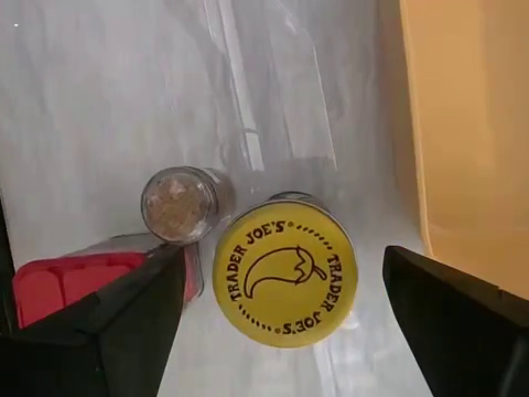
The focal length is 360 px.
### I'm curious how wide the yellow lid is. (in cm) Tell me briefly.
Around 5 cm, I'd say.

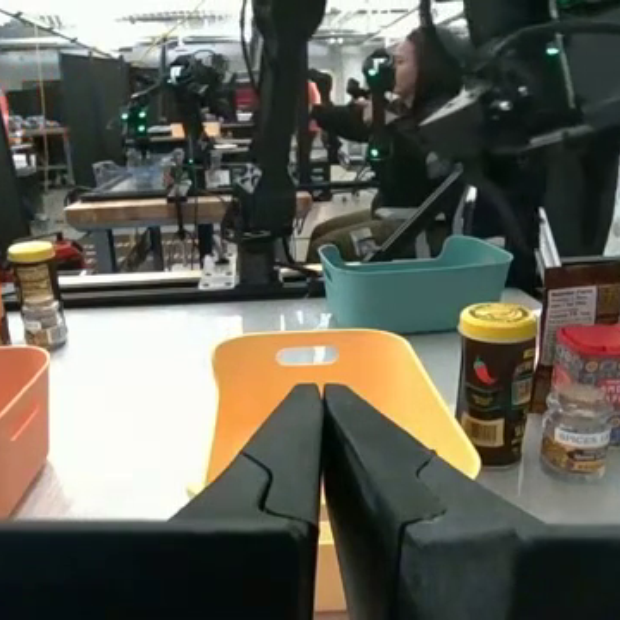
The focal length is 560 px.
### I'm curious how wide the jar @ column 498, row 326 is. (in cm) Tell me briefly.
Around 5 cm, I'd say.

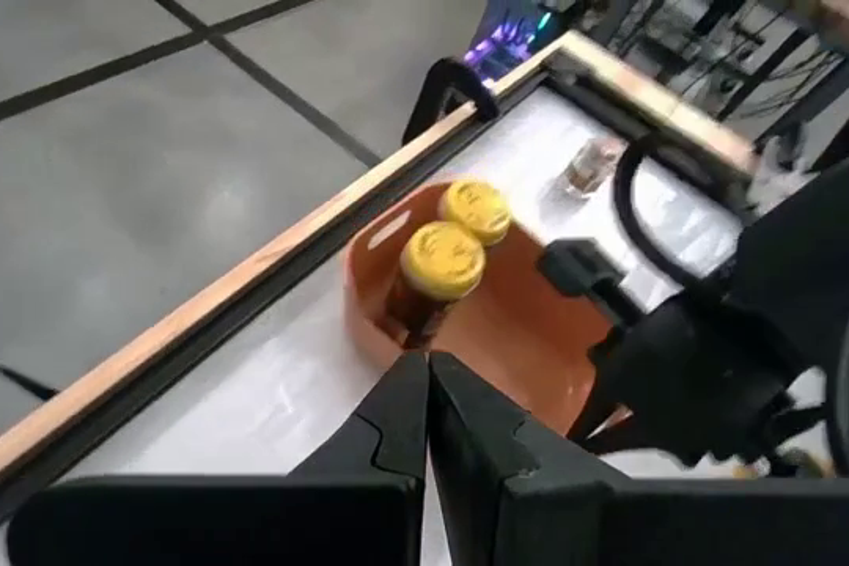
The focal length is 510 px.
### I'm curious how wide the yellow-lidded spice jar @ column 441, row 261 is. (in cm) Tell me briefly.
Around 4 cm, I'd say.

